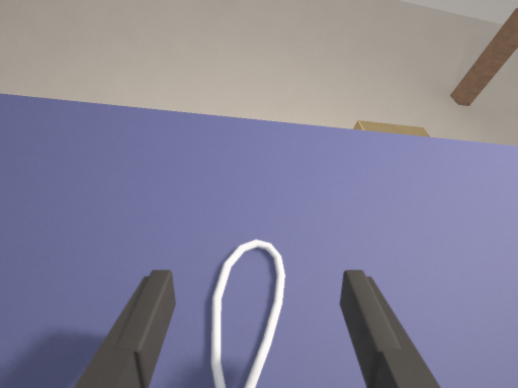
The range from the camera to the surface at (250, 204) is 17 cm.
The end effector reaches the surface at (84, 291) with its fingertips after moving 6 cm to the left, 1 cm down and 1 cm forward.
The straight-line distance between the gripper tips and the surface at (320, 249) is 6 cm.
